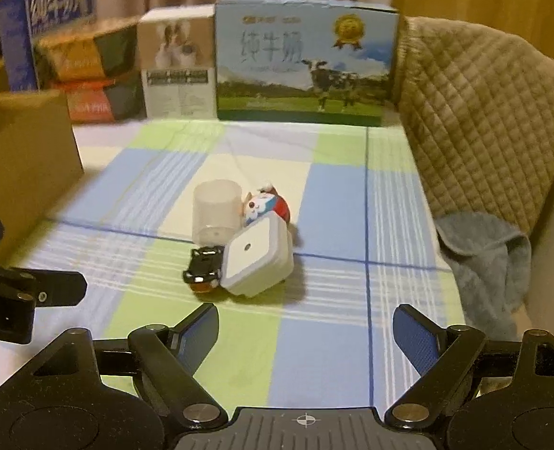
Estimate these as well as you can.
<question>depth from camera for the spot at (x=167, y=77)
[A] 53.5 centimetres
[B] 25.9 centimetres</question>
<answer>A</answer>
<question>Would you say the spot at (x=211, y=130) lies more than 27 centimetres from where the camera is?
[A] No
[B] Yes</question>
<answer>B</answer>
<question>Checking: how far is the spot at (x=420, y=32) from my camera right now?
[A] 236.6 centimetres
[B] 503.3 centimetres
[C] 52.3 centimetres
[D] 111.2 centimetres</question>
<answer>C</answer>
<question>How far is the spot at (x=297, y=134) from where the picture was taken?
[A] 37.2 centimetres
[B] 53.9 centimetres</question>
<answer>B</answer>
<question>What's the camera's distance to the spot at (x=52, y=256)?
[A] 51.2 centimetres
[B] 33.9 centimetres</question>
<answer>B</answer>
<question>Find the depth of the spot at (x=359, y=108).
[A] 35.0 centimetres
[B] 14.3 centimetres
[C] 22.3 centimetres
[D] 54.8 centimetres</question>
<answer>D</answer>
<question>How far back from the lens is the spot at (x=402, y=1)?
[A] 204.4 centimetres
[B] 84.1 centimetres
[C] 131.1 centimetres
[D] 54.0 centimetres</question>
<answer>D</answer>
<question>Give me the direct distance from the spot at (x=420, y=32) to the spot at (x=359, y=108).
[A] 29.7 centimetres
[B] 12.0 centimetres
[C] 18.9 centimetres</question>
<answer>C</answer>
